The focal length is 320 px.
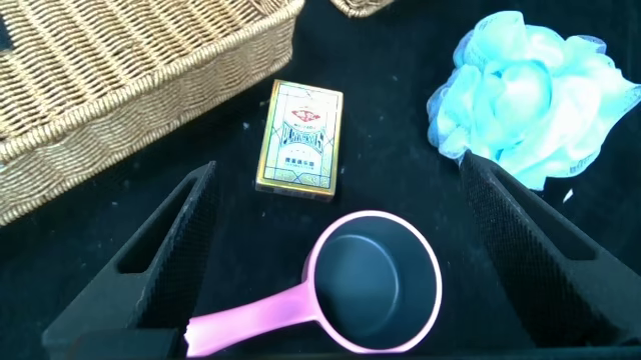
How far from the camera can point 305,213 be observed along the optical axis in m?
0.26

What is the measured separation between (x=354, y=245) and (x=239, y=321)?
0.11 metres

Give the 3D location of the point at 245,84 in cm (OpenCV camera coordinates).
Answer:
(-5.9, -8.2, 28.1)

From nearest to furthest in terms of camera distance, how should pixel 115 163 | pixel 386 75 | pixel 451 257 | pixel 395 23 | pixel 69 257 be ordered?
pixel 69 257 → pixel 115 163 → pixel 451 257 → pixel 386 75 → pixel 395 23

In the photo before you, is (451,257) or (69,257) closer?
(69,257)

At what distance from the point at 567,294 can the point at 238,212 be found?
21.1 cm

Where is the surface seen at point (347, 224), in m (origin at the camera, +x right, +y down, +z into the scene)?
(0.022, 0.030, 0.216)

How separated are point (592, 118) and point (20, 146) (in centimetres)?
35.8

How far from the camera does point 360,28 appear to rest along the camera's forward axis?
0.34m

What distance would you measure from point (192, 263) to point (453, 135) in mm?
234

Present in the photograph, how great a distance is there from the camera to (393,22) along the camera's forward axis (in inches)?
13.77

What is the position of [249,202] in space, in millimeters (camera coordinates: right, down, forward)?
(-50, 19, 253)

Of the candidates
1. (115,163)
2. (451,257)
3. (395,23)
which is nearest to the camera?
(115,163)

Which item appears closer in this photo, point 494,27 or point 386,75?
point 494,27

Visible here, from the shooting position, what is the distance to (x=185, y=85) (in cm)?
23.0

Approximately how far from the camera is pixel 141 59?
268mm

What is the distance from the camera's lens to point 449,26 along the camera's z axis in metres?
0.36

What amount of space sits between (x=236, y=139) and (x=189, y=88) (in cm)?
5.4

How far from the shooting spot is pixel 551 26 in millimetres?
401

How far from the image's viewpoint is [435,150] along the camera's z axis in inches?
11.94

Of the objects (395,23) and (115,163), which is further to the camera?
(395,23)

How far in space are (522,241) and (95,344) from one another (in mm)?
100

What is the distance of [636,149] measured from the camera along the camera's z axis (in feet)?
1.16
